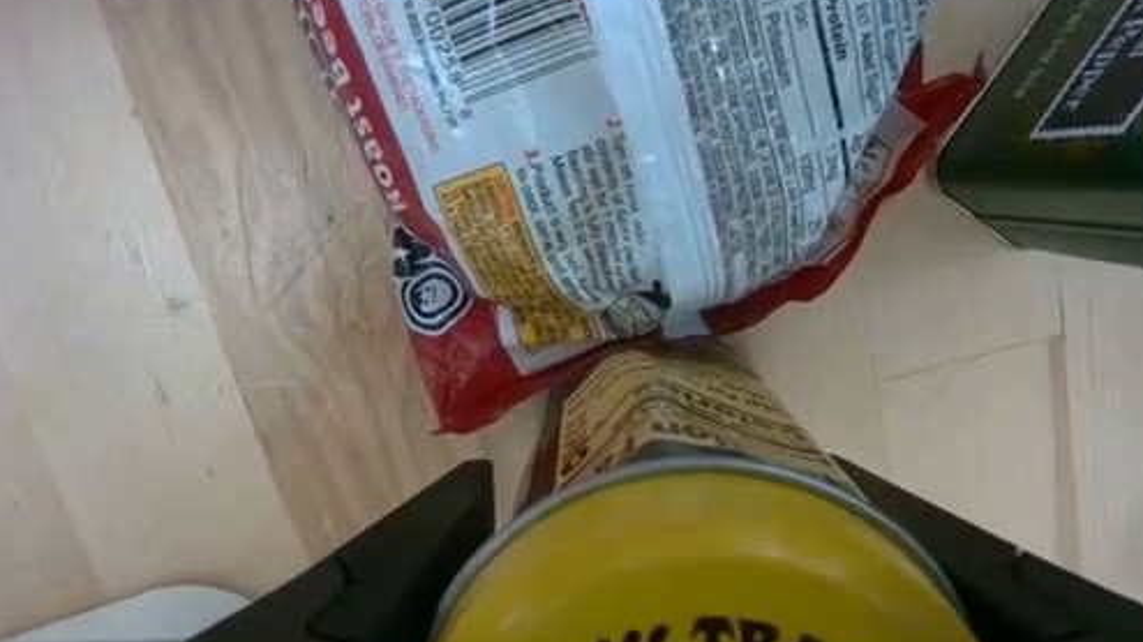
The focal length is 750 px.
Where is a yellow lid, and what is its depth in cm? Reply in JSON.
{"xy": [703, 622], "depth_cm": 5.5}
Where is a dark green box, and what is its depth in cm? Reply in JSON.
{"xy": [1132, 155], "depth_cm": 10.6}
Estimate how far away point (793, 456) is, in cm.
8.0
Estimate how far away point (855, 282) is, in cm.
16.2
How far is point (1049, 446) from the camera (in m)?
0.176
